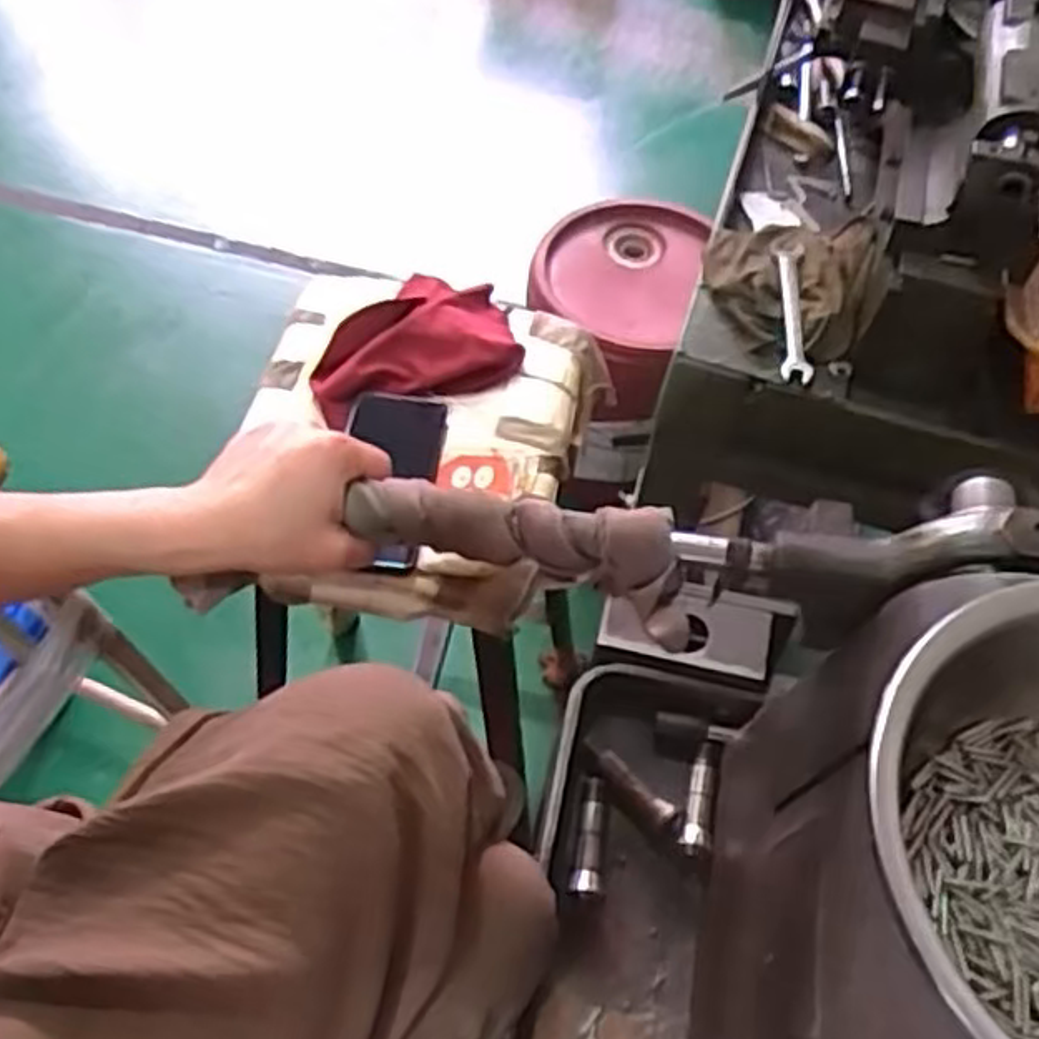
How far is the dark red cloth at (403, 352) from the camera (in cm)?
85.2
